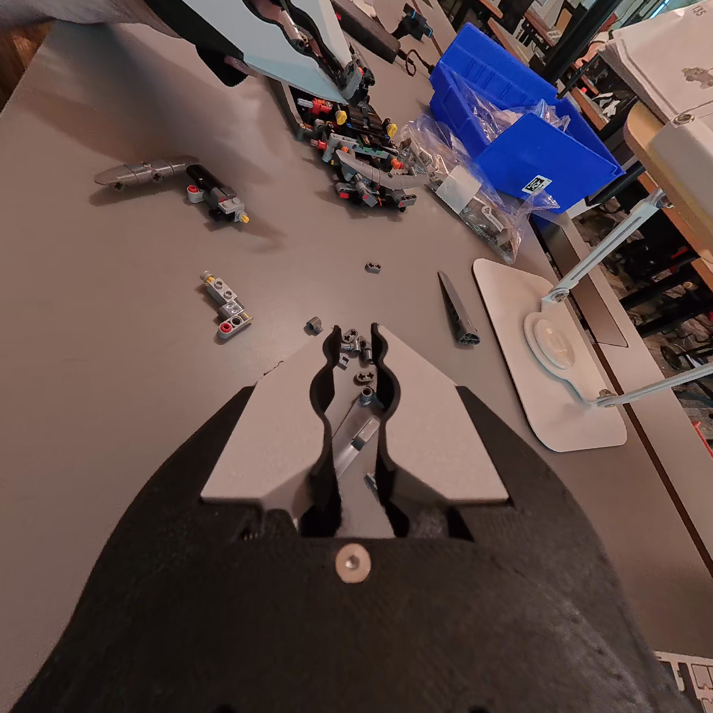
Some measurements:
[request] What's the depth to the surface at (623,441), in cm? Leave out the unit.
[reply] 32.5
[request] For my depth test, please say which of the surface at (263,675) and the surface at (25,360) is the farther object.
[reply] surface at (25,360)
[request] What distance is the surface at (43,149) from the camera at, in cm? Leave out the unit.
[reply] 18.2
